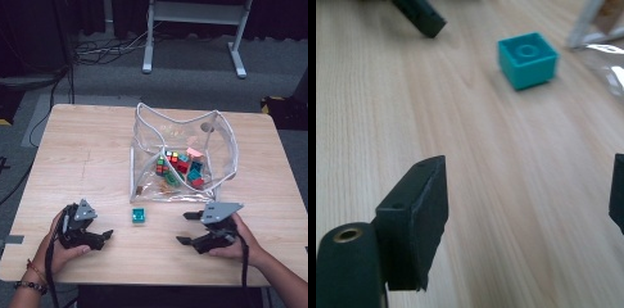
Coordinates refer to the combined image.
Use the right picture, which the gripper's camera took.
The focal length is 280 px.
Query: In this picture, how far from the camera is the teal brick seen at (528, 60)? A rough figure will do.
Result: 18 cm.
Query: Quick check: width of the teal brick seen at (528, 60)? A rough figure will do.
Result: 4 cm.
